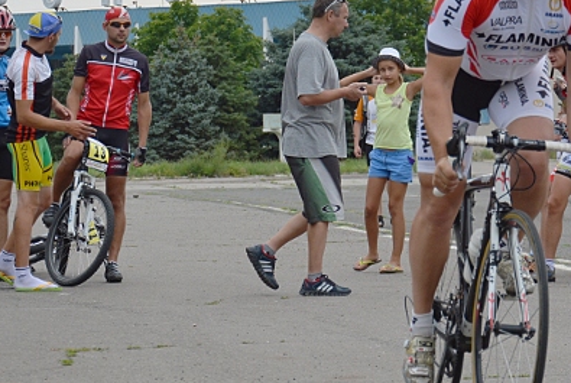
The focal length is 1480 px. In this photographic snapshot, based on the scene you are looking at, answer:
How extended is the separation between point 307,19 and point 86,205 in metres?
47.7

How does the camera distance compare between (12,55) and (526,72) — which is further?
(12,55)

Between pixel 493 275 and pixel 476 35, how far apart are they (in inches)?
38.2

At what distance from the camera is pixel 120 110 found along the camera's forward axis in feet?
39.1

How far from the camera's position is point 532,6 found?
5.58 meters

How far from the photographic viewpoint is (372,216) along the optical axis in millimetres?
12690

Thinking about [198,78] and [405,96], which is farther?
[198,78]

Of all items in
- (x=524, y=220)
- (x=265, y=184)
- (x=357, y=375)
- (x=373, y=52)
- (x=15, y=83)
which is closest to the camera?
(x=524, y=220)

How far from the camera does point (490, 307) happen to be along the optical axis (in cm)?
532

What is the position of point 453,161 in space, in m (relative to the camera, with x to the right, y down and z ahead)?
(0.62, -0.11, 5.46)

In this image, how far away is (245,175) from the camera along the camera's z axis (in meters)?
47.1

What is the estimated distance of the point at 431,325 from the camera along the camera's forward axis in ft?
19.6

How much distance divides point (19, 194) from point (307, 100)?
2365mm

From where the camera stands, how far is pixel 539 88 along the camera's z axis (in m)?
6.03

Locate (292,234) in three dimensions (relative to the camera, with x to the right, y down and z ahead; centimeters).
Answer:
(6, 33, 1129)

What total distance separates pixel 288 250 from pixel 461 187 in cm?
933

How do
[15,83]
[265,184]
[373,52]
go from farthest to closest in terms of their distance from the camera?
[373,52], [265,184], [15,83]

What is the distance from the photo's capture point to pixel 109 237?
11.4 m

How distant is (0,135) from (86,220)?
3.19ft

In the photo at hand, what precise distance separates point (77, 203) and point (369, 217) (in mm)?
2602

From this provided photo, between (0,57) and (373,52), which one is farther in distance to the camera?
(373,52)

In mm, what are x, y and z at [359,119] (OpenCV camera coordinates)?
(896, -878, 17984)

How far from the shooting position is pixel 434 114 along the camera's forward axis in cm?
548
